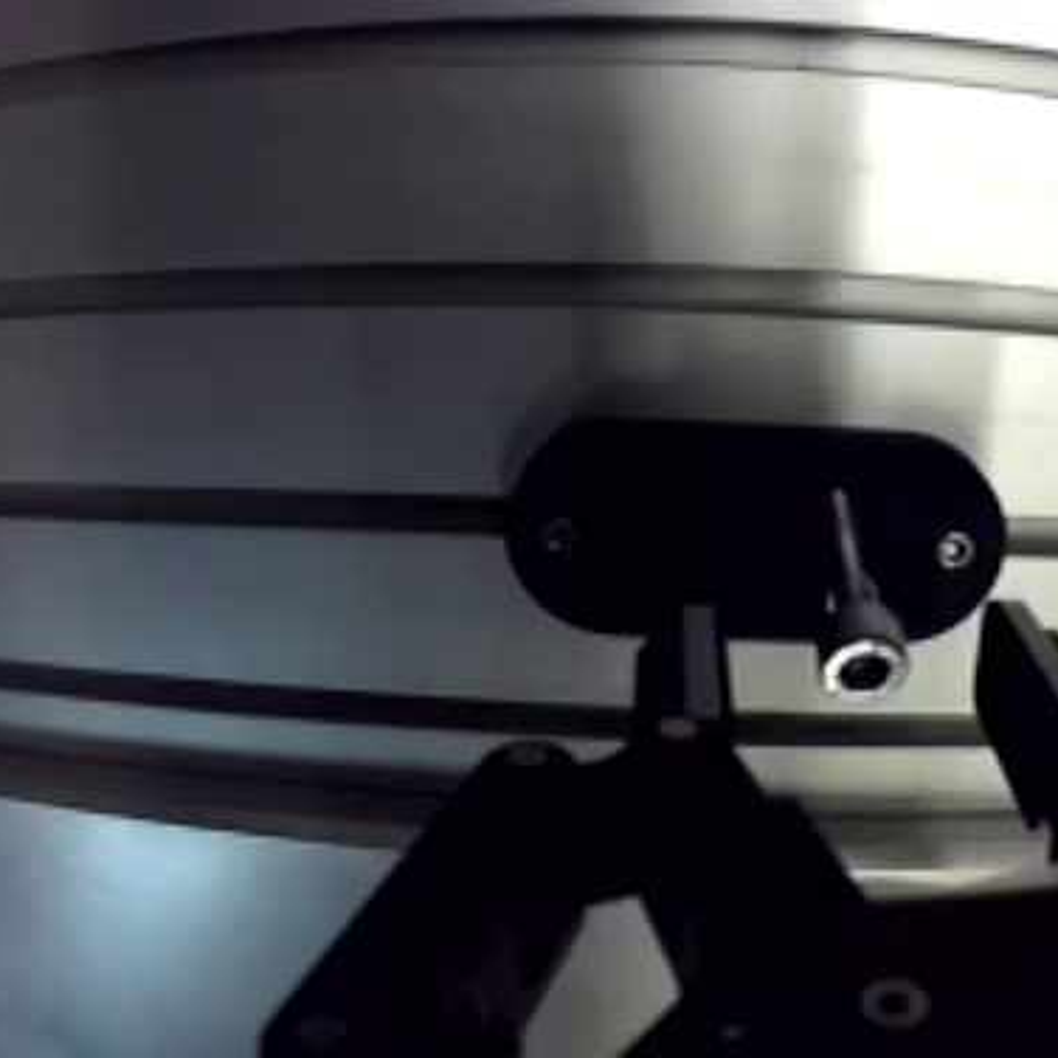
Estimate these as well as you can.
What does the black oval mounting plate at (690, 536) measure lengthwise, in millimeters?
103 millimeters.

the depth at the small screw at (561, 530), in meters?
0.218 meters.

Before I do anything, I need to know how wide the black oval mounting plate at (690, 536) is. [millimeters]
44 millimeters.

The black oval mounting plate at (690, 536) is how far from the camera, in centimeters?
21.8 centimeters.

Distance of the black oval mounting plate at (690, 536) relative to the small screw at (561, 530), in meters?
0.026 meters.

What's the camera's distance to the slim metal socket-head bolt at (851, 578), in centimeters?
19.7 centimeters.

